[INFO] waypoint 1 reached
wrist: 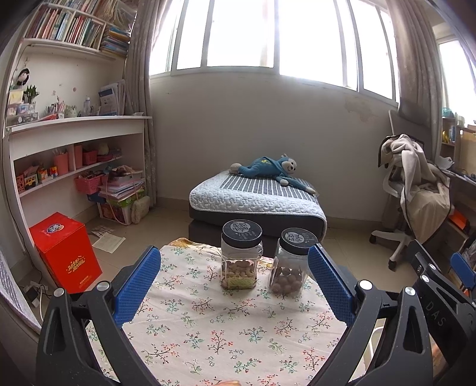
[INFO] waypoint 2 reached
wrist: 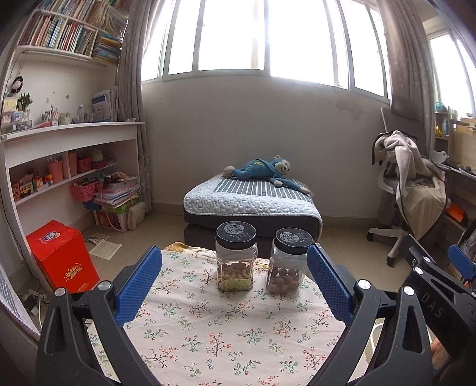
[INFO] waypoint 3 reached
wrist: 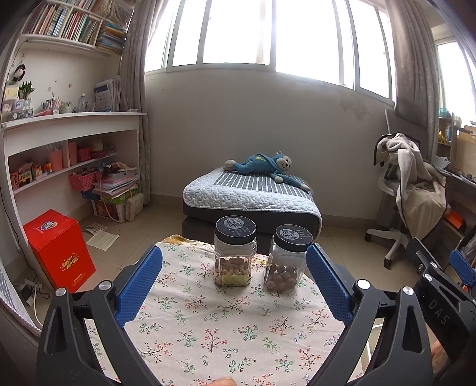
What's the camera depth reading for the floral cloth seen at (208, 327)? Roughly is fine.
about 31 cm
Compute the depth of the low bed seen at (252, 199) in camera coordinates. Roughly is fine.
about 69 cm
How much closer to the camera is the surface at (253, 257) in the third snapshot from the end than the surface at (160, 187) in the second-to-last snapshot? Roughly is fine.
98 cm
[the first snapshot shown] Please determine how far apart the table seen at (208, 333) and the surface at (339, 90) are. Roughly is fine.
about 145 cm
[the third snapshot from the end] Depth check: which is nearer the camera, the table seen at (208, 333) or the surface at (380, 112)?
the table seen at (208, 333)
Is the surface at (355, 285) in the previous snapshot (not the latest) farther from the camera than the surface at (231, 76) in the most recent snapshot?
no
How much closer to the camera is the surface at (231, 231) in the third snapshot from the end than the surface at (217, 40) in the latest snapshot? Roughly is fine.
57 cm
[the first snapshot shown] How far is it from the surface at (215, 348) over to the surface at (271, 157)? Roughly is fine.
about 113 cm
